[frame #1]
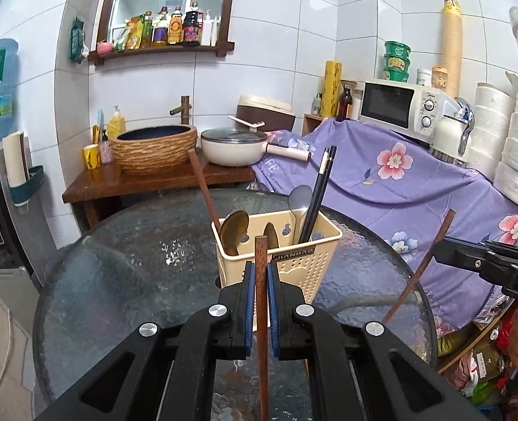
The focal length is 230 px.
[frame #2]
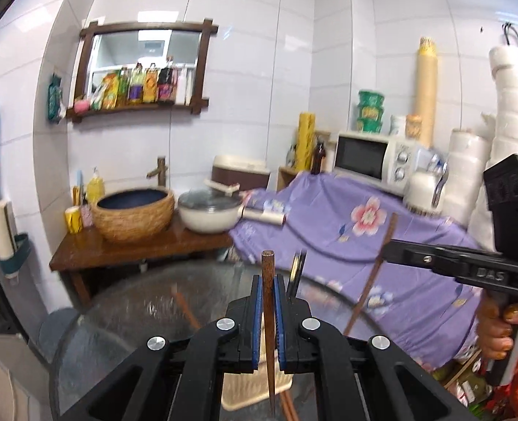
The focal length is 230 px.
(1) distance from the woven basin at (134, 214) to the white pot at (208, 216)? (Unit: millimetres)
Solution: 286 millimetres
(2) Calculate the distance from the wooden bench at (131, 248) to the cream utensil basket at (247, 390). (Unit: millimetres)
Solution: 697 millimetres
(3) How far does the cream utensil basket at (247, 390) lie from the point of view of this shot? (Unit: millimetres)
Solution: 259 millimetres
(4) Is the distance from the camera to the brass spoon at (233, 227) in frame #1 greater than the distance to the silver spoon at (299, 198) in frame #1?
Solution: No
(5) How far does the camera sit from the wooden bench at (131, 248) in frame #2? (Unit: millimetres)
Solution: 753 millimetres
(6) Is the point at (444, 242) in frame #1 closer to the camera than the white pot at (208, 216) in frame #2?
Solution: Yes
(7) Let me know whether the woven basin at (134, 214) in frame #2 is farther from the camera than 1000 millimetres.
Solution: No
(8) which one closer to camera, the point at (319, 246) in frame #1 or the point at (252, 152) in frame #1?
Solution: The point at (319, 246) in frame #1
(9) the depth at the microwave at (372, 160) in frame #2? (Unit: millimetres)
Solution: 936 millimetres
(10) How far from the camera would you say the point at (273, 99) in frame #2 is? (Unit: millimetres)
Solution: 1295 millimetres
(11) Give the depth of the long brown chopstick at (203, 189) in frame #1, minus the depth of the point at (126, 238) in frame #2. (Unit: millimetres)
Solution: -523 millimetres
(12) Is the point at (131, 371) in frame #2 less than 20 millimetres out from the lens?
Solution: No
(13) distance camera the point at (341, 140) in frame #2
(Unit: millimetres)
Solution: 1097 millimetres
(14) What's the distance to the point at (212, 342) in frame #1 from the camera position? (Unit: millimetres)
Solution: 68 millimetres
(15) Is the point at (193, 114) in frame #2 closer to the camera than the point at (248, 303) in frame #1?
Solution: No
